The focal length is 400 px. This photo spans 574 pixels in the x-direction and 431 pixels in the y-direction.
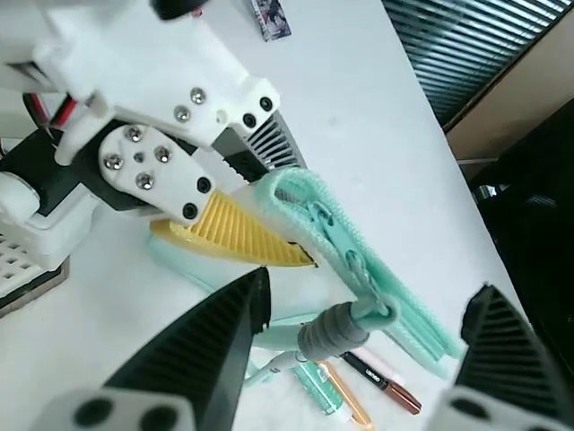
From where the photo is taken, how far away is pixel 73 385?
10.27 inches

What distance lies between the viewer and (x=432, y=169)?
522 mm

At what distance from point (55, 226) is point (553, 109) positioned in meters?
1.375

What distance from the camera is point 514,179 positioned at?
69.0cm

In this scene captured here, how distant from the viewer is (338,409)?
1.074 feet

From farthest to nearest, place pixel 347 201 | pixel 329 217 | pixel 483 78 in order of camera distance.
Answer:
1. pixel 483 78
2. pixel 347 201
3. pixel 329 217

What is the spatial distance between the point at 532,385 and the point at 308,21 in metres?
0.526

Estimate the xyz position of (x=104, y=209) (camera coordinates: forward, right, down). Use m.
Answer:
(0.312, -0.147, -0.005)

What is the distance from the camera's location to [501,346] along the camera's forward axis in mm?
90

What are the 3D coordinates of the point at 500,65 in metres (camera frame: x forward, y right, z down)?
(1.026, 0.519, -0.378)

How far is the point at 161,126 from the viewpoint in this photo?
0.126 meters

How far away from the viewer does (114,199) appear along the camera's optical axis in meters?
0.135

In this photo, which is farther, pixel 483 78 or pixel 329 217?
pixel 483 78

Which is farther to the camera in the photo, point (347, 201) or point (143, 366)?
point (347, 201)

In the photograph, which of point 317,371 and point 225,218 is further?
point 317,371

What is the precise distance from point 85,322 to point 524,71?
1.083 metres

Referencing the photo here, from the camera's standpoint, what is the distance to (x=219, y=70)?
140 mm

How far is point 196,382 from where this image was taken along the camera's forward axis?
86 mm

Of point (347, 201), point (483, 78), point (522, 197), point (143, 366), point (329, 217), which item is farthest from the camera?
point (483, 78)

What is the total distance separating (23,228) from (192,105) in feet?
0.421

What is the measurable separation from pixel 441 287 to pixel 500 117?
897 millimetres

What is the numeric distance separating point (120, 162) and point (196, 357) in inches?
2.51

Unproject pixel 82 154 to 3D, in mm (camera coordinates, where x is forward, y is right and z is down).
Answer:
(122, -64, -18)
